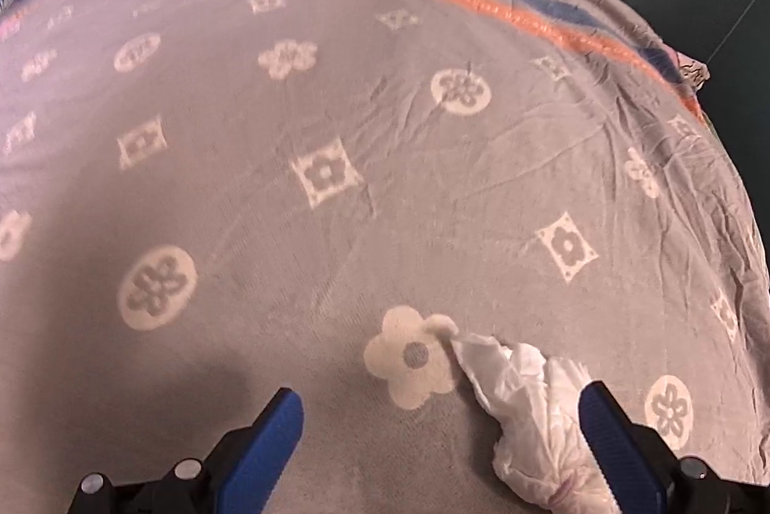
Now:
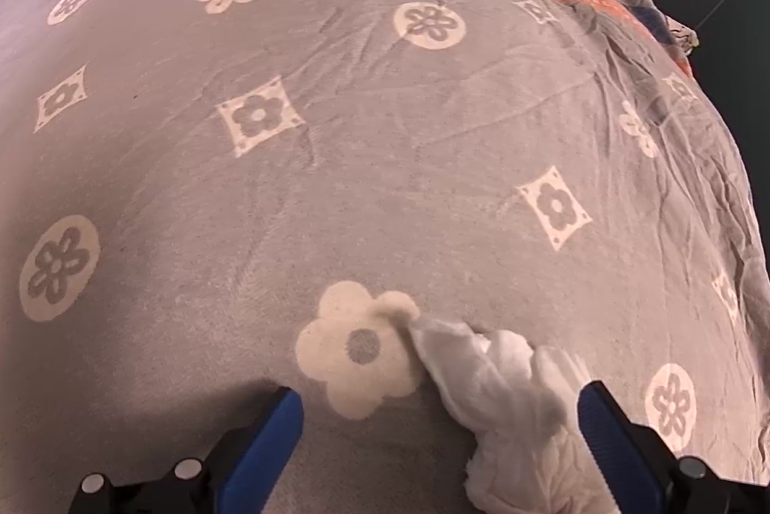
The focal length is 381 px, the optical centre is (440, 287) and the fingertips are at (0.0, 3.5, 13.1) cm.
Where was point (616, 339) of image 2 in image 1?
[617, 354]
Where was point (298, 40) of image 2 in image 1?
[352, 107]
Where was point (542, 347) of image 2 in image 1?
[554, 357]
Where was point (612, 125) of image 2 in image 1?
[618, 172]
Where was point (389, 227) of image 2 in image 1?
[434, 266]
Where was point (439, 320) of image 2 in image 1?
[474, 334]
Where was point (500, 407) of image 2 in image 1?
[519, 398]
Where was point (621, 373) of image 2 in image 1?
[622, 383]
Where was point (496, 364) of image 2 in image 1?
[516, 367]
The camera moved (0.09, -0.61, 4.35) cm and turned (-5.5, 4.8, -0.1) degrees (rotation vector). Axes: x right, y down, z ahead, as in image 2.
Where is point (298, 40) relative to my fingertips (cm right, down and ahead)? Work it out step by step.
Match in image 1: (352, 107)
Lens distortion: too large to triangulate
Depth ≈ 16.0 cm
Right of the camera ≈ -7.5 cm
Down from the camera ≈ -13.1 cm
Offset = (right, down, depth) - fingertips = (-7.5, -13.1, 16.0) - (0.0, 3.5, 13.1) = (-7.5, -16.6, 2.9) cm
Between the fingers? no
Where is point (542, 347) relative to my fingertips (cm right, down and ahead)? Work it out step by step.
Match in image 1: (554, 357)
Lens distortion: small
Corrected for the turn = (554, 357) rotated by (5.5, -4.8, 0.1) degrees = (519, 319)
Disparity in y = 319 - 347 = -28 px
Pixels from centre = 319 - 287 = 32 px
Depth = (focal length · move down - pixels from centre · move ahead) / disparity = (381 · (-0.61) - 32 · 4.35) / (-28) = (-232.41 - 139.2) / (-28) = -371.61 / (-28) = 13.3 cm
Right of the camera ≈ 3.7 cm
Down from the camera ≈ 2.1 cm
Offset = (right, down, depth) - fingertips = (3.7, 2.1, 13.3) - (0.0, 3.5, 13.1) = (3.7, -1.4, 0.2) cm
Between the fingers? maybe
